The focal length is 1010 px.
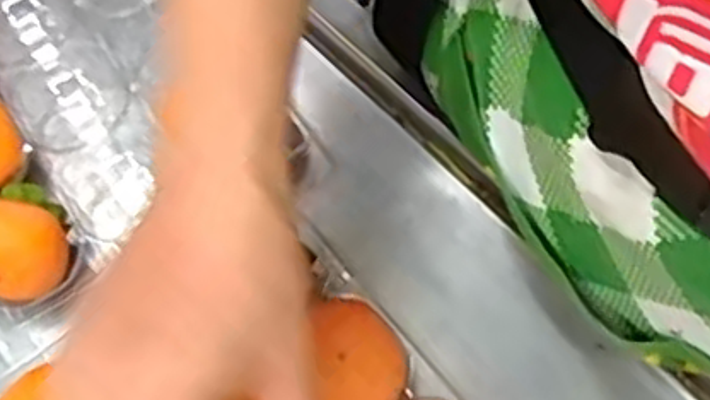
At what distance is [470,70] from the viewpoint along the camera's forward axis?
1.231ft

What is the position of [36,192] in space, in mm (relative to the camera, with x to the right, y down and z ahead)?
(-141, -3, 441)

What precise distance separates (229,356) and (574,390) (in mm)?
191

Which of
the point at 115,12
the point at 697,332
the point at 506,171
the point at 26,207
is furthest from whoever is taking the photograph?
the point at 115,12

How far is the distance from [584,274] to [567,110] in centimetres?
7.0

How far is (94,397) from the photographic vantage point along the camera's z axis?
0.307 metres

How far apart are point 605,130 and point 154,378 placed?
0.512ft

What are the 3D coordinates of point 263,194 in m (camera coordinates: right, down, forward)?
(-0.029, -0.002, 0.315)

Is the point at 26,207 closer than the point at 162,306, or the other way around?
the point at 162,306

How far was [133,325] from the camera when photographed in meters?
0.306

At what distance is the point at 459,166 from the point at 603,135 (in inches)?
6.57

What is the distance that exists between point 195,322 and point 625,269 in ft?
0.467

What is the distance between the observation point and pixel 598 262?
13.74 inches

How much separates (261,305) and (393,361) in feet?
0.344

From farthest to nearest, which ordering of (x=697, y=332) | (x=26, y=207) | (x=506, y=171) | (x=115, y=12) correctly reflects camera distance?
1. (x=115, y=12)
2. (x=26, y=207)
3. (x=506, y=171)
4. (x=697, y=332)

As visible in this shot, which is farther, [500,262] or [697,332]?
[500,262]

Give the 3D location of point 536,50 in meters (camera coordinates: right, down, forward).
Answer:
(0.060, -0.049, 0.334)

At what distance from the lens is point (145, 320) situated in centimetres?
30.6

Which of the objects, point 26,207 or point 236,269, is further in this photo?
point 26,207

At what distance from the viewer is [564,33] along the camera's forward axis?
0.318m

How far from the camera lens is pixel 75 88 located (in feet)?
1.621

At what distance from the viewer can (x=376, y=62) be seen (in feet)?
1.550

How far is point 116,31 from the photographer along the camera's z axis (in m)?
0.494
